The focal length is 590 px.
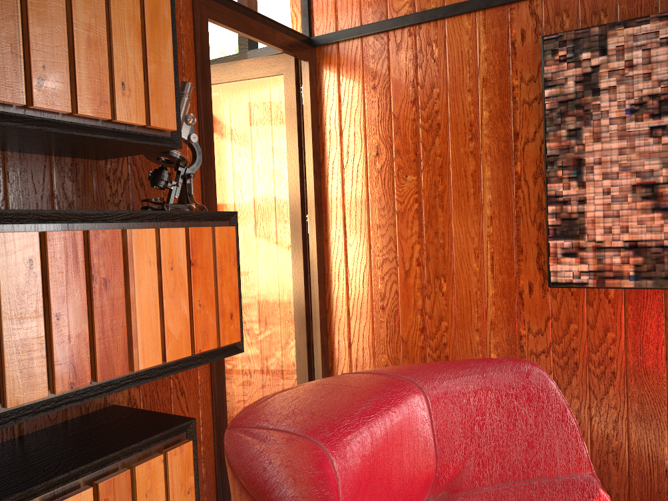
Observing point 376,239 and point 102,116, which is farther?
point 376,239

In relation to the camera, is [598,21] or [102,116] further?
[598,21]

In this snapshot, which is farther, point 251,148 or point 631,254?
point 251,148

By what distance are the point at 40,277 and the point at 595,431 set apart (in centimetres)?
184

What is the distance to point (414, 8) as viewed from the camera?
231 centimetres

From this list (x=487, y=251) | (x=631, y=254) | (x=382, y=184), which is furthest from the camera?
(x=382, y=184)

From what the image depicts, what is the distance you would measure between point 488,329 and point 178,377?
114 cm

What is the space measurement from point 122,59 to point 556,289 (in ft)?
5.24

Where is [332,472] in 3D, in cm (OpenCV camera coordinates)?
(0, 19, 51)

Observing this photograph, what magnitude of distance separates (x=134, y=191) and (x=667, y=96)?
1.65 m

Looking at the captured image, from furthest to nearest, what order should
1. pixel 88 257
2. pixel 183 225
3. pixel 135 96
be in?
1. pixel 183 225
2. pixel 135 96
3. pixel 88 257

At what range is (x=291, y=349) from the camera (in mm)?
2611

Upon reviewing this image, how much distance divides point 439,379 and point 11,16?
967 millimetres

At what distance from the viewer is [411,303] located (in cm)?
238

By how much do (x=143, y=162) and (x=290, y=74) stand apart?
40.5 inches

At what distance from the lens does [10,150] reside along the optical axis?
135 centimetres

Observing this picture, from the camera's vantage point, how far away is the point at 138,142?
1.32m

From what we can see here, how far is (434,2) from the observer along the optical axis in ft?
7.45

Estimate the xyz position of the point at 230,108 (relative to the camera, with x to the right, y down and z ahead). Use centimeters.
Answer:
(-47, -64, 266)

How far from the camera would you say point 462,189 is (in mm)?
2253

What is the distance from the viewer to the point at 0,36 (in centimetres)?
104

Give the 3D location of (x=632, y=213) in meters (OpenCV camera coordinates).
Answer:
(0.96, -0.12, 1.90)

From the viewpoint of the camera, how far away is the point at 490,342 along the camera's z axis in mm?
2231
